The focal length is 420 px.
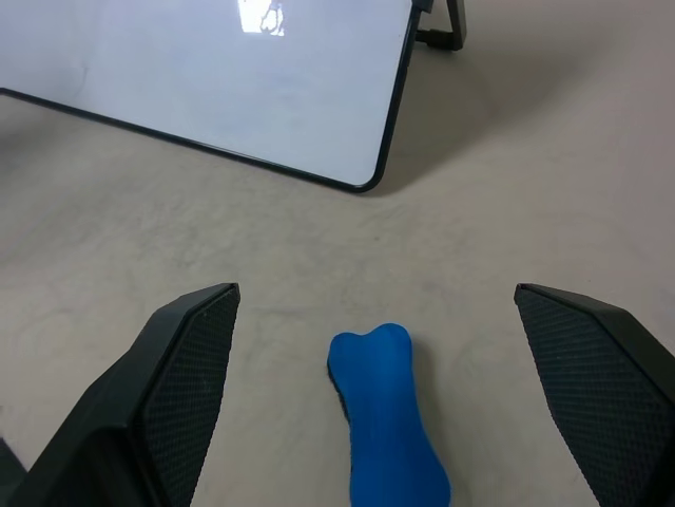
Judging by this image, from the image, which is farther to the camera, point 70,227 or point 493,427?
point 70,227

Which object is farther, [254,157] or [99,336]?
[254,157]

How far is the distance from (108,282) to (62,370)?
0.147 feet

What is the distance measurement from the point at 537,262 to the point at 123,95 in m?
0.248

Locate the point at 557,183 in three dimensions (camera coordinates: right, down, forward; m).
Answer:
(0.123, -0.038, 0.226)

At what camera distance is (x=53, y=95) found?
0.853 ft

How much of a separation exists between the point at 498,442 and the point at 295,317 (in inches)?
3.90

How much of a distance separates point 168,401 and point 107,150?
23.4 cm

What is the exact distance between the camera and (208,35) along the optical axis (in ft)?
0.699

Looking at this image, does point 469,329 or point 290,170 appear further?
point 290,170

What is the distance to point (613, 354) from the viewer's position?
68 mm

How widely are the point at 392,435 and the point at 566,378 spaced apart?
8.6cm

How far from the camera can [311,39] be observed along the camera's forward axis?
7.82 inches

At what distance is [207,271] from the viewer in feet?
0.682

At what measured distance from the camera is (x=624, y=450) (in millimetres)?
65

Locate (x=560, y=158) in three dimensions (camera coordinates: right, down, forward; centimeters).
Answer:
(13.0, -5.3, 23.4)

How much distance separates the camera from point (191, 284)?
0.205 m

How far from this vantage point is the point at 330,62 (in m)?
0.200

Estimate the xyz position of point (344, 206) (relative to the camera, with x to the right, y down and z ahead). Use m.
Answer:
(0.007, -0.025, 0.224)

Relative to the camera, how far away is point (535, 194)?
0.731 feet

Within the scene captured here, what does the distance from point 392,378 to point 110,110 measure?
227 millimetres
